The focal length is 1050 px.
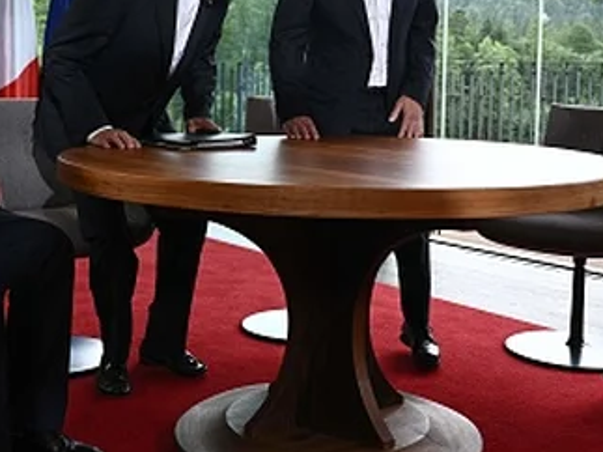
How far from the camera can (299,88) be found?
3258 mm

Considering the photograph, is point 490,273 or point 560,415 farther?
point 490,273

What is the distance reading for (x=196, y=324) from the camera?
12.9 feet

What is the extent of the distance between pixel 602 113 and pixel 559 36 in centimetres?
169

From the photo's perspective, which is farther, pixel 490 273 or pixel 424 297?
pixel 490 273

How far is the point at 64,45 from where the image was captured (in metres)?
2.77

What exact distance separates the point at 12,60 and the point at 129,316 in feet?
11.6

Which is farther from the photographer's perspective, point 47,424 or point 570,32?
point 570,32

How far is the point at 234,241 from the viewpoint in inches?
223

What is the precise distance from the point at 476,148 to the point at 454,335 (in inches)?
48.9

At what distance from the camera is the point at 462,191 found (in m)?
1.89

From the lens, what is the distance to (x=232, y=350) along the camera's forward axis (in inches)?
141

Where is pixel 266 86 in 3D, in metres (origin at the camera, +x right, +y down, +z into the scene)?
(-0.22, -0.87, 6.58)

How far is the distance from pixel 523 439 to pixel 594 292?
6.56 feet

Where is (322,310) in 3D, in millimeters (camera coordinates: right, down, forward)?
(48, 202, 2559)

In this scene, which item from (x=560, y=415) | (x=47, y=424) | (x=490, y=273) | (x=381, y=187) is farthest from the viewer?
(x=490, y=273)

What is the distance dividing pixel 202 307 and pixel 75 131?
1.58m

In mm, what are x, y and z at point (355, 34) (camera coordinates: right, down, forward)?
(167, -592, 3234)

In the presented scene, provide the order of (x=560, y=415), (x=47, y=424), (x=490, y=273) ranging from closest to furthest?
(x=47, y=424) → (x=560, y=415) → (x=490, y=273)

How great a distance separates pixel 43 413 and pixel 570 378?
5.46ft

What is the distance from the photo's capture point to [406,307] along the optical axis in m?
3.49

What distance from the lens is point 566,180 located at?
205 cm

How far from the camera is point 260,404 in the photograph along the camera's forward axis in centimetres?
285
